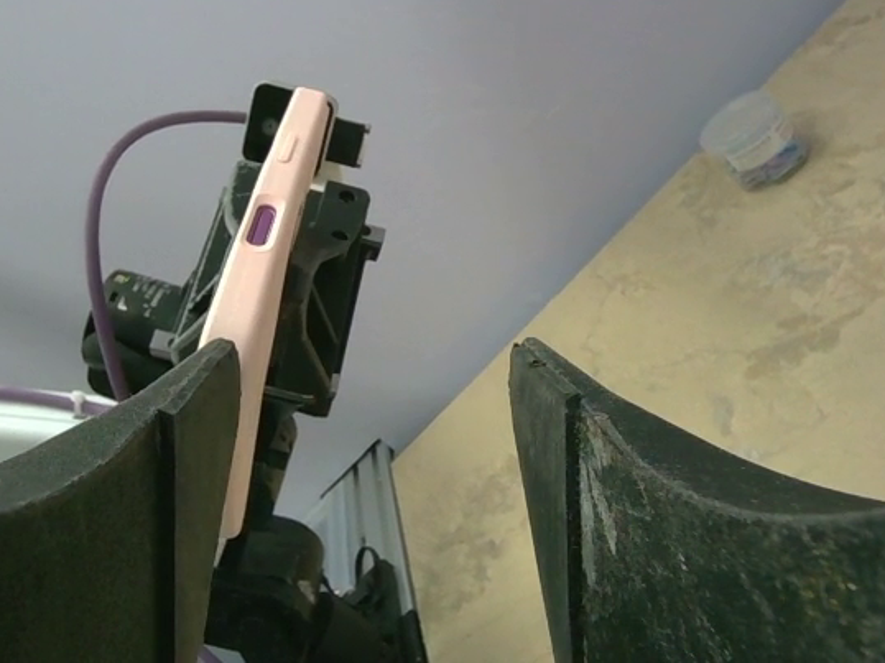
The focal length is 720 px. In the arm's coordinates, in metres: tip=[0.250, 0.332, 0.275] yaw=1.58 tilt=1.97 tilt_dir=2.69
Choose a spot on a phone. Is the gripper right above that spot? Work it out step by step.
Phone: at (244, 308)
Spot straight below the gripper: below the picture
Offset right in the picture ≈ -0.018 m
Offset up in the picture ≈ 0.017 m
Picture right, in the arm's axes = (cos(yaw), sin(yaw)) = (cos(1.58), sin(1.58)) = (-0.009, 1.000)
Picture up, in the arm's axes = (-sin(yaw), cos(yaw)) = (-1.000, -0.009)
Move = offset right × picture right + offset up × picture up = -0.018 × (-0.009, 1.000) + 0.017 × (-1.000, -0.009) = (-0.017, -0.018) m
Goal = tip + move = (0.250, 0.332) + (-0.017, -0.018) = (0.233, 0.314) m
Length of the move = √((-0.017)² + (-0.018)²) = 0.025 m
Lined up (within 0.02 m)? 0.025 ≥ 0.02, so no
